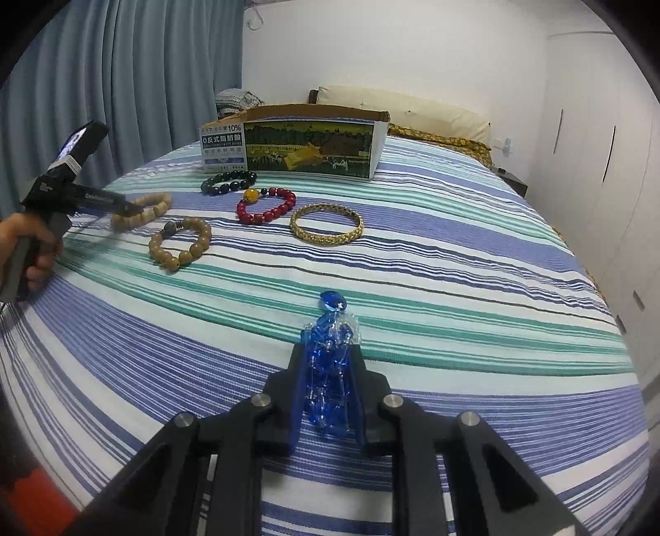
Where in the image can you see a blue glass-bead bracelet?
[330,371]

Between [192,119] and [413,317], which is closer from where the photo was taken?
[413,317]

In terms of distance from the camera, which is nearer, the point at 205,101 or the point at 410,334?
the point at 410,334

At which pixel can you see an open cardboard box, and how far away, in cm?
[309,144], 30.5 cm

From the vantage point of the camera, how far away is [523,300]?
0.157 m

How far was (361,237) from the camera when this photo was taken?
0.212 m

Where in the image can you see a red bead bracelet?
[288, 198]

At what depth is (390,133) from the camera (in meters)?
1.831

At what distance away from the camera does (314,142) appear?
30.1cm

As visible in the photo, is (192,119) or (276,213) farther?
(192,119)

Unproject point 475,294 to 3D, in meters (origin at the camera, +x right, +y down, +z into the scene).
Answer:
(0.110, 0.007, 0.162)

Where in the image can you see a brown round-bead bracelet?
[196, 248]

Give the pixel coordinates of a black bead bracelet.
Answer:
(228,182)

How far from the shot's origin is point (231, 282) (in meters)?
0.164

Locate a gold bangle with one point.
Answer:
(325, 240)

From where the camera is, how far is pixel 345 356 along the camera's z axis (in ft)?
0.367

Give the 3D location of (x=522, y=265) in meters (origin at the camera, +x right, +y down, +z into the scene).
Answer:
(0.195, -0.019, 0.193)

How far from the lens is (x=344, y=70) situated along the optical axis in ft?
5.683

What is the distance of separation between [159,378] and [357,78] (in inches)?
102.48

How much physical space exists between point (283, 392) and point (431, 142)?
2.304m

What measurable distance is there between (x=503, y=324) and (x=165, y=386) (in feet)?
0.685

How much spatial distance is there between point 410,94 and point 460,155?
1.862 m

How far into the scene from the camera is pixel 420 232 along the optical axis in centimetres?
22.5
